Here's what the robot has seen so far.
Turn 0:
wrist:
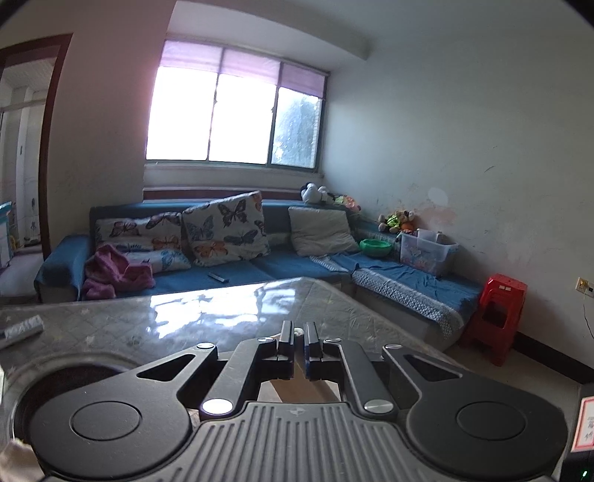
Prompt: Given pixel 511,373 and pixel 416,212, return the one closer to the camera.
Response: Pixel 511,373

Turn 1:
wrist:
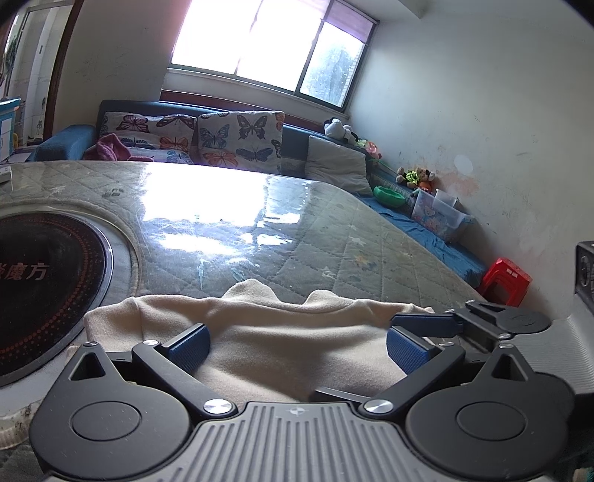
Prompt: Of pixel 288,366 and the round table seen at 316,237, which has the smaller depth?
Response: Pixel 288,366

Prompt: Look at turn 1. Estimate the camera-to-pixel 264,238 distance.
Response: ~0.32 m

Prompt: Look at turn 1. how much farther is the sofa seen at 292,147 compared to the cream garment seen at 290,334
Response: ~1.82 m

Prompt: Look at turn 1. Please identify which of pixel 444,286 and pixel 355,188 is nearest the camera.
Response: Pixel 444,286

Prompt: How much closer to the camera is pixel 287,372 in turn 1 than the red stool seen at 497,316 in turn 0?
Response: 1.35 m

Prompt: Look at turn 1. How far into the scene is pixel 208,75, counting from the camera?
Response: ~1.95 m

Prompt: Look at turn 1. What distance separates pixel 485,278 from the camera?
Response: ~1.47 m

